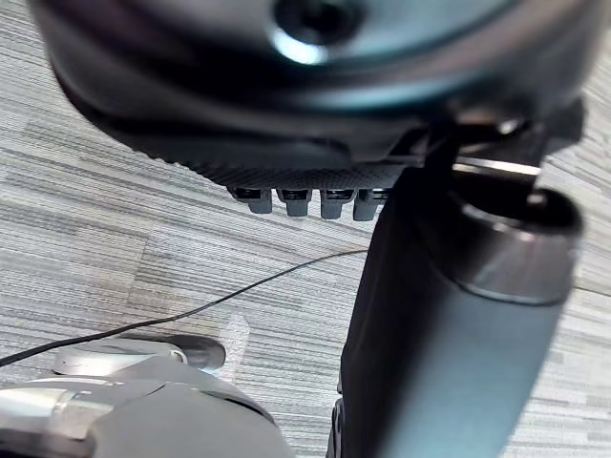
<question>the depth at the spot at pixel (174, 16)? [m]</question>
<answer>0.040 m</answer>
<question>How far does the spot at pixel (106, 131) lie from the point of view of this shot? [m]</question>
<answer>0.059 m</answer>
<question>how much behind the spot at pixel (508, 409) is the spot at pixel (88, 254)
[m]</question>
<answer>0.492 m</answer>
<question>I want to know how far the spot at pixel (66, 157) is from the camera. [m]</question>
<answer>0.547 m</answer>
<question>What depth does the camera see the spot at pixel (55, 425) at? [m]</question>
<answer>0.129 m</answer>
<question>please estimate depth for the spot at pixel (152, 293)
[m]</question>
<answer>0.561 m</answer>
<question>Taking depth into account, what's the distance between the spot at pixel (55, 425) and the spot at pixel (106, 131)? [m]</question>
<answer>0.151 m</answer>
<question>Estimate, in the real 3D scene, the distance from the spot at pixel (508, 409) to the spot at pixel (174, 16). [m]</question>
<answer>0.079 m</answer>
